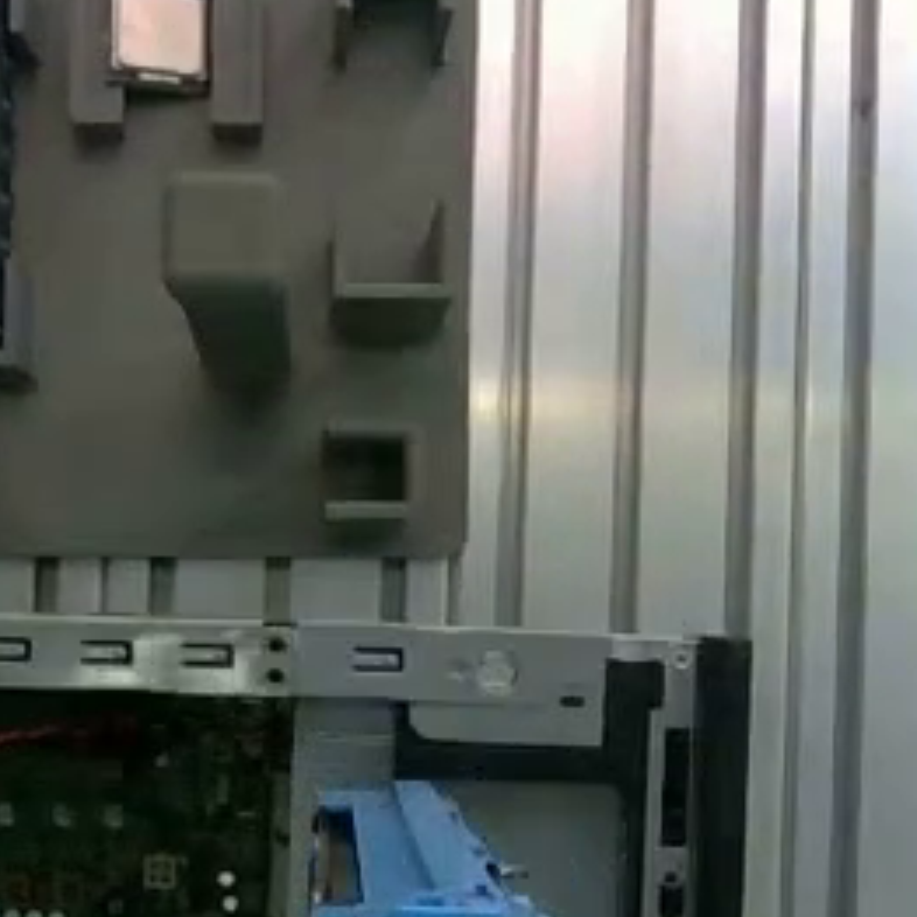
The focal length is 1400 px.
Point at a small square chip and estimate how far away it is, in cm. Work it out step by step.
Pixel: (155, 29)
Edge pixels: (110, 35), (204, 35)
Size in pixels = 204 − 110 = 94 px
Real size ≈ 3.2 cm
Distance from the camera = focal length × real size / size in pixels = 1400 × 3.2 / 94 = 47.7 cm
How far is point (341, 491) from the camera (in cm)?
45.7
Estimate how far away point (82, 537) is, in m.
0.473
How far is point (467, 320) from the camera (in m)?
0.481
